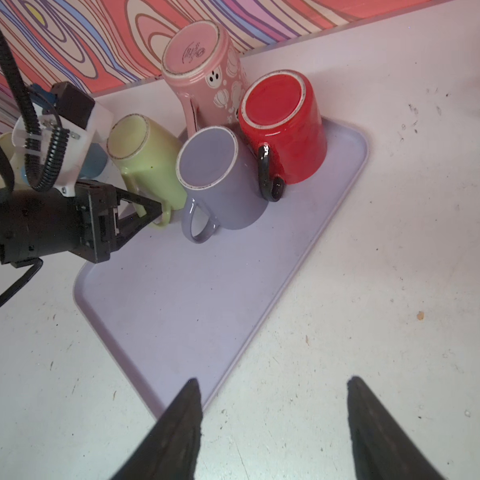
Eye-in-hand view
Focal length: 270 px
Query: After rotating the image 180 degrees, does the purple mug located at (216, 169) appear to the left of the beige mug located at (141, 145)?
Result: yes
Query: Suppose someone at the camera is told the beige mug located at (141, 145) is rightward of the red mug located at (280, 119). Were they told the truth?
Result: no
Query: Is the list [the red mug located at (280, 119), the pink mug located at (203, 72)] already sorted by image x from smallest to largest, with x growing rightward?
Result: no
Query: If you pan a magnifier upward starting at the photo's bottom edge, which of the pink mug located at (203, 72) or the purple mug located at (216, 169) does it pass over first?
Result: the purple mug
